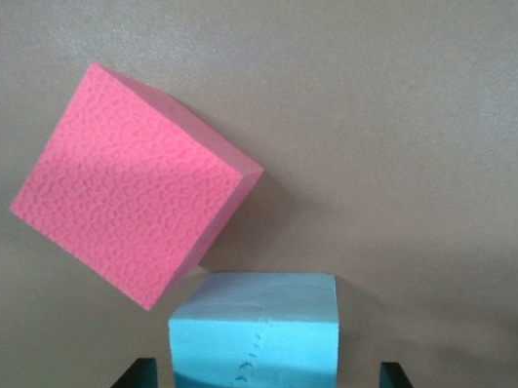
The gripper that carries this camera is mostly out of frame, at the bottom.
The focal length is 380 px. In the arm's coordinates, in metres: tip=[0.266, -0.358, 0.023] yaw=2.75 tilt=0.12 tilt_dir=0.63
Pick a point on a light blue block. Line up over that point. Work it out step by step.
Light blue block: pixel (255, 363)
Spot straight below the gripper: (268, 381)
Gap right in the picture ≈ 0.000 m
Gap up in the picture ≈ 0.025 m
Picture right, in the arm's axes = (cos(yaw), sin(yaw)) = (cos(2.75), sin(2.75)) = (-0.924, 0.382)
Picture up, in the arm's axes = (-sin(yaw), cos(yaw)) = (-0.382, -0.924)
Move = gap right × picture right + gap up × picture up = 0.000 × (-0.924, 0.382) + 0.025 × (-0.382, -0.924) = (-0.010, -0.023) m
Target = tip + move = (0.266, -0.358) + (-0.010, -0.023) = (0.256, -0.381) m
Length of the move = √((-0.010)² + (-0.023)²) = 0.025 m
Lined up already (within 0.02 m)? 0.025 ≥ 0.02, so no
